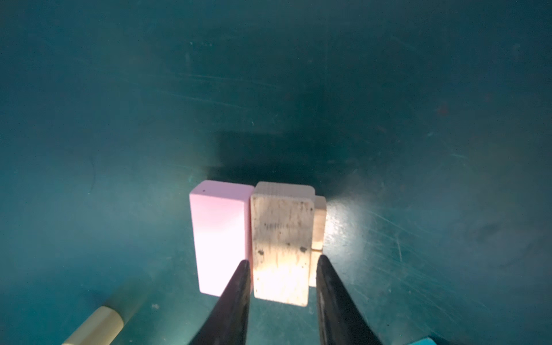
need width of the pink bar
0.027 metres
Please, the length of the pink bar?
0.060 metres
